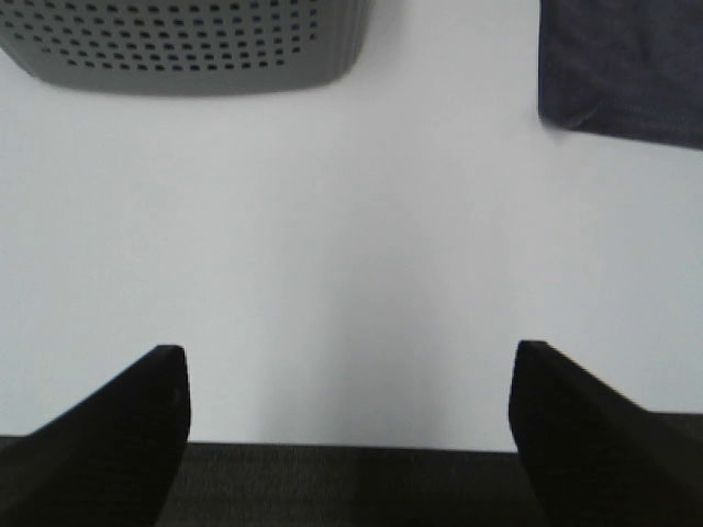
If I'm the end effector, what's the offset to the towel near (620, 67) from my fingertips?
7.8 inches right, 1.9 inches up, 12.1 inches forward
